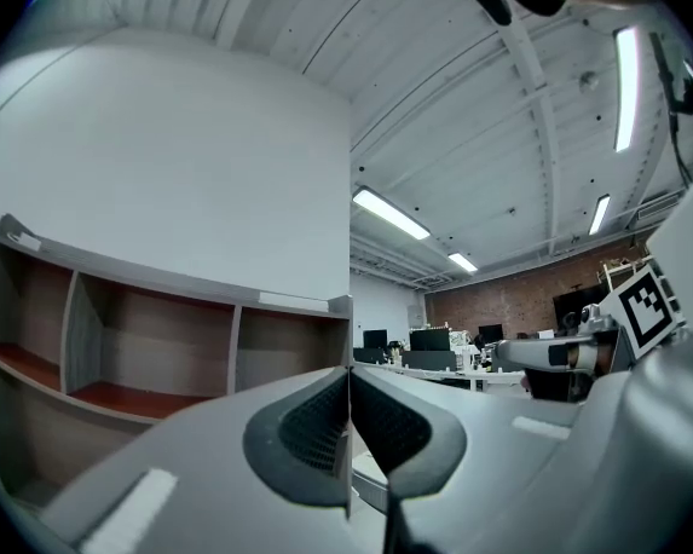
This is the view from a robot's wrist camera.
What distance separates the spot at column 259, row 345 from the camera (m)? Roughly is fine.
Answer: ~0.4m
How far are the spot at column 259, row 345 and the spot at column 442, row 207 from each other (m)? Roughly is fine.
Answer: ~2.8m
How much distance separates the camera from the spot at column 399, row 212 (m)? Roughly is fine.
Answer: ~1.8m
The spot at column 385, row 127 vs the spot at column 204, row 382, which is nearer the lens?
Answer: the spot at column 204, row 382
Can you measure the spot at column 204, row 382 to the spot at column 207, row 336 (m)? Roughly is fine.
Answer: ~0.1m
